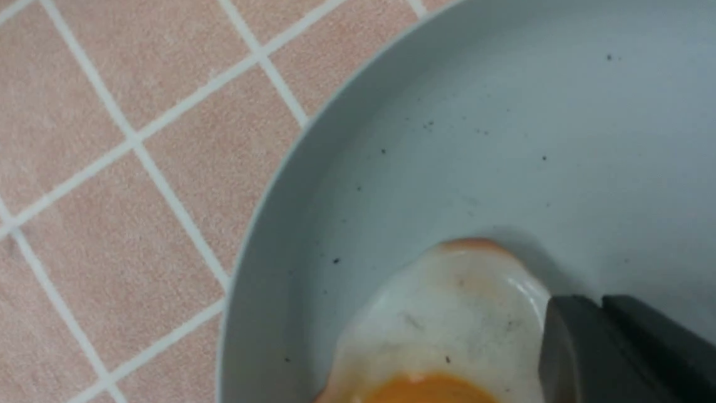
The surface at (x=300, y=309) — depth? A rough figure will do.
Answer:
Roughly 141 mm.
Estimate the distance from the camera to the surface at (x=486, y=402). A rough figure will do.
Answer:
Roughly 135 mm.
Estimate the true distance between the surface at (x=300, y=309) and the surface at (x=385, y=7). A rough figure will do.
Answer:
Roughly 81 mm.
